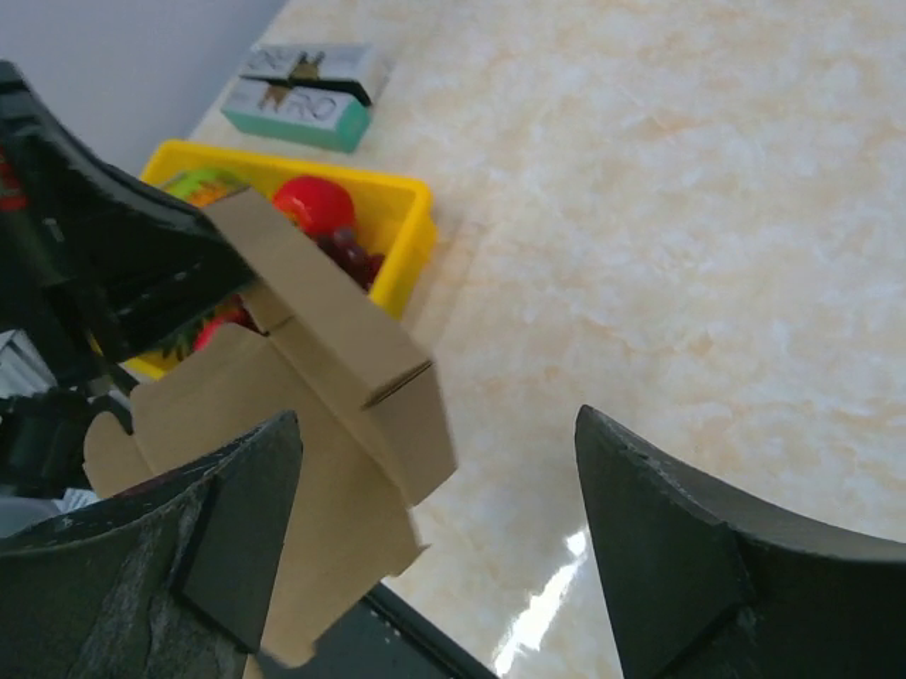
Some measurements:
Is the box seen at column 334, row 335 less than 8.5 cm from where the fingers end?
Yes
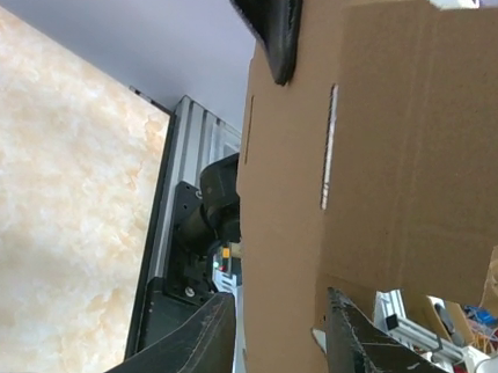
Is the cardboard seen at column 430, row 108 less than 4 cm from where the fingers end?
No
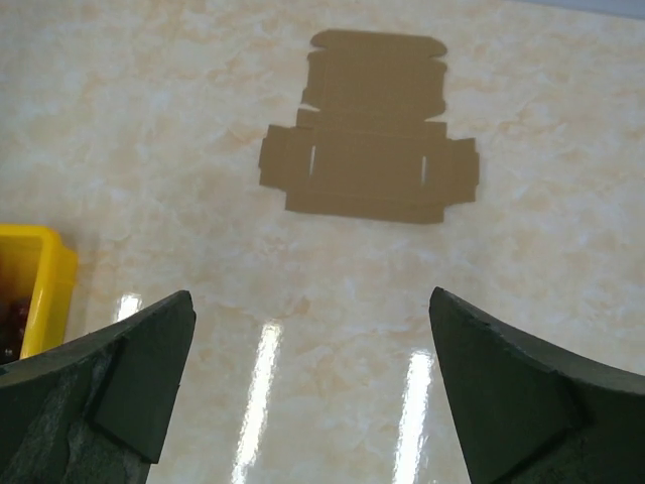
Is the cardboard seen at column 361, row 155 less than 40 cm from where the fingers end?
Yes
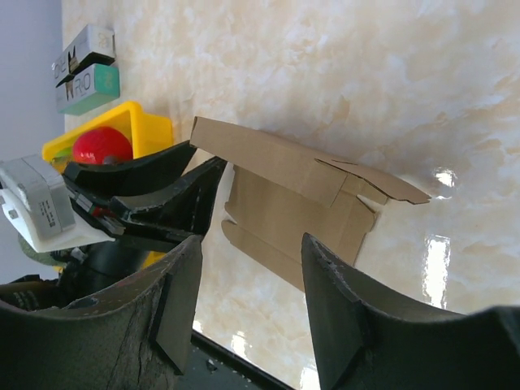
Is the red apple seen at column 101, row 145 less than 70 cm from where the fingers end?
Yes
